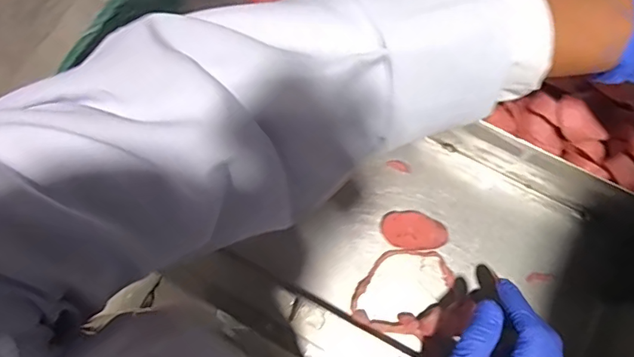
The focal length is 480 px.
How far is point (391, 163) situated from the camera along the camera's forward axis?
457 millimetres

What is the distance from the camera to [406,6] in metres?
0.240

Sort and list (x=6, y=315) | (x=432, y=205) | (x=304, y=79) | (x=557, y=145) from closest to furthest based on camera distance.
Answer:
(x=6, y=315) → (x=304, y=79) → (x=557, y=145) → (x=432, y=205)

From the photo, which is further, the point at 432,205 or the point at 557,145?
the point at 432,205

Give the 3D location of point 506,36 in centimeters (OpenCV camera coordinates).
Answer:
(9.6, -7.2, 24.2)

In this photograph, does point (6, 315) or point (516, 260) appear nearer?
point (6, 315)

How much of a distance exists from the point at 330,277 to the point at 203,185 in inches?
9.63

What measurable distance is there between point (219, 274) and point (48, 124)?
13.57 inches

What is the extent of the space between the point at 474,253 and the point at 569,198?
0.099 metres

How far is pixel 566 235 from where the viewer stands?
0.431m

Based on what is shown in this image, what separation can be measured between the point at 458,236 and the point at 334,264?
0.383ft

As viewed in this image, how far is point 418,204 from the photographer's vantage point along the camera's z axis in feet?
1.461

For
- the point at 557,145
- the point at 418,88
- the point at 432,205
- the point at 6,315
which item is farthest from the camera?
the point at 432,205

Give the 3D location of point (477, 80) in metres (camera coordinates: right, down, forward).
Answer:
(0.085, -0.052, 0.253)

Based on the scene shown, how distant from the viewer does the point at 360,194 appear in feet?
1.470

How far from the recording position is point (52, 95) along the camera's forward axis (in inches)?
7.88

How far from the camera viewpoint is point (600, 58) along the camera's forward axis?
26.3cm

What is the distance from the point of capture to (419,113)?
262 millimetres

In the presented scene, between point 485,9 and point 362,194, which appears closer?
point 485,9

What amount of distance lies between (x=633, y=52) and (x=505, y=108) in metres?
0.156

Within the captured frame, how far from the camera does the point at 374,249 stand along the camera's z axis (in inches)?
17.06

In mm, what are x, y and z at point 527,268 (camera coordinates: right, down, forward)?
(188, 80, 427)

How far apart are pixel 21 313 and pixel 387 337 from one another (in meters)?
0.295
